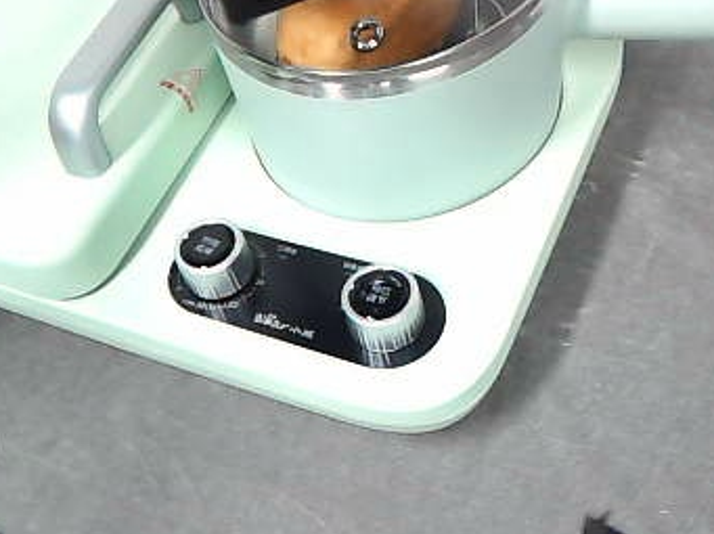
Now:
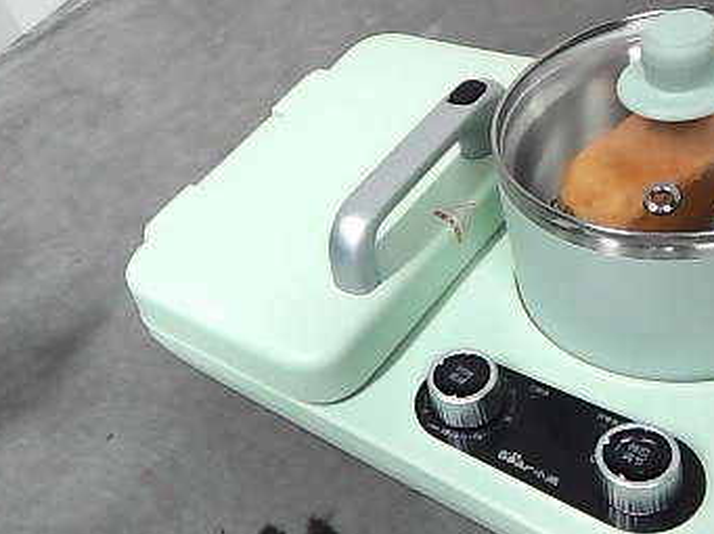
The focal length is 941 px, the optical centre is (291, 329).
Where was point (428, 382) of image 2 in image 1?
[176, 258]
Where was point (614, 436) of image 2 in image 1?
[357, 281]
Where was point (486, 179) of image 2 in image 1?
[208, 41]
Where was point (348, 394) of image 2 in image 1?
[99, 284]
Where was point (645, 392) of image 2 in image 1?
[382, 235]
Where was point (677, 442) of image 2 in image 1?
[415, 277]
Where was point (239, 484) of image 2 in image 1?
[5, 398]
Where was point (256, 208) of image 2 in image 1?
out of view
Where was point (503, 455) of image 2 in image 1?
[260, 318]
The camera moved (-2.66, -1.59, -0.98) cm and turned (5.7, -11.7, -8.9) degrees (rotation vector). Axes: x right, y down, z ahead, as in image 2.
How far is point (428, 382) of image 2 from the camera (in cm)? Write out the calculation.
Match in image 1: (176, 258)
Lens distortion: small
With the camera's turn undone = (176, 258) rotated by (-5.7, 11.7, 8.9) degrees = (373, 350)
Disparity in x = 373 − 428 = -55 px
Pixels from centre = 373 − 291 = 82 px
Depth = (focal length × move right − pixels from centre × move ahead) ÷ disparity = (941 × (-2.66) − 82 × (-0.98)) ÷ (-55) = (-2503.06 − (-80.36)) ÷ (-55) = -2422.7 ÷ (-55) = 44.0 cm
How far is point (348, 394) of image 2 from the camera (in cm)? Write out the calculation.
Match in image 1: (99, 284)
Lens distortion: small
With the camera's turn undone = (99, 284) rotated by (-5.7, 11.7, 8.9) degrees = (295, 364)
Disparity in x = 295 − 348 = -53 px
Pixels from centre = 295 − 291 = 4 px
Depth = (focal length × move right − pixels from centre × move ahead) ÷ disparity = (941 × (-2.66) − 4 × (-0.98)) ÷ (-53) = (-2503.06 − (-3.92)) ÷ (-53) = -2499.14 ÷ (-53) = 47.2 cm
